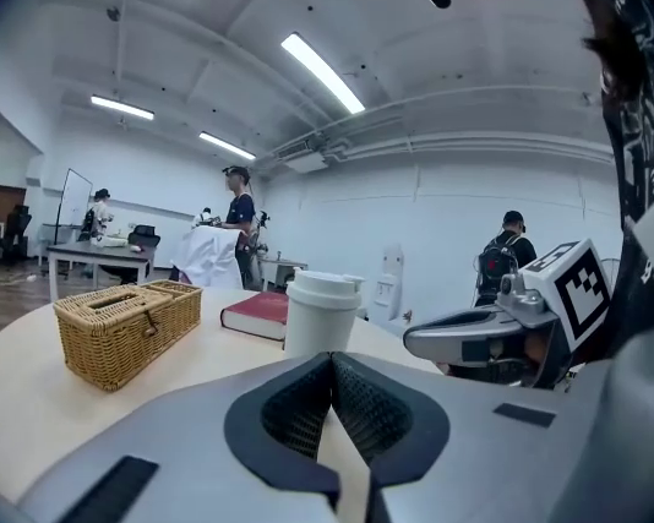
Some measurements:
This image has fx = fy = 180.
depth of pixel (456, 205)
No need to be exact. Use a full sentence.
Pixel (456, 205) has a depth from the camera of 92 in.
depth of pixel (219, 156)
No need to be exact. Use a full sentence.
Pixel (219, 156) has a depth from the camera of 164 in.
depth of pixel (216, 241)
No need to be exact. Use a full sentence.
Pixel (216, 241) has a depth from the camera of 43 in.
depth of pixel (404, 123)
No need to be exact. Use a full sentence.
Pixel (404, 123) has a depth from the camera of 106 in.
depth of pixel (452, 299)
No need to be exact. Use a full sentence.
Pixel (452, 299) has a depth from the camera of 90 in.
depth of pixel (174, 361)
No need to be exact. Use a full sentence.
Pixel (174, 361) has a depth from the camera of 10 in.
